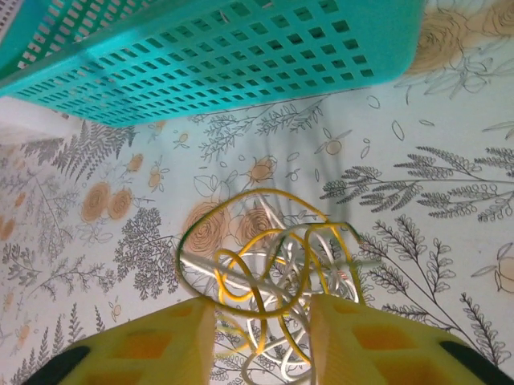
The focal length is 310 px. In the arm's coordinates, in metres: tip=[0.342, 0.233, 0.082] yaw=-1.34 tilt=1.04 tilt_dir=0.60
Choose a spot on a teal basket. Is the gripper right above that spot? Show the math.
Teal basket: pixel (201, 56)
Where the gripper would land: (338, 327)
Offset right in the image ≈ -0.030 m
Offset up in the image ≈ 0.125 m
Image right, in the arm's axes = (cos(yaw), sin(yaw)) = (cos(-1.34), sin(-1.34)) = (0.229, -0.973)
Image up, in the arm's axes = (-sin(yaw), cos(yaw)) = (0.973, 0.229)
Move = offset right × image right + offset up × image up = -0.030 × (0.229, -0.973) + 0.125 × (0.973, 0.229) = (0.115, 0.058) m
Goal = tip + move = (0.342, 0.233) + (0.115, 0.058) = (0.457, 0.291) m
Length of the move = √(0.115² + 0.058²) = 0.129 m
Lined up (within 0.02 m)? 0.129 ≥ 0.02, so no
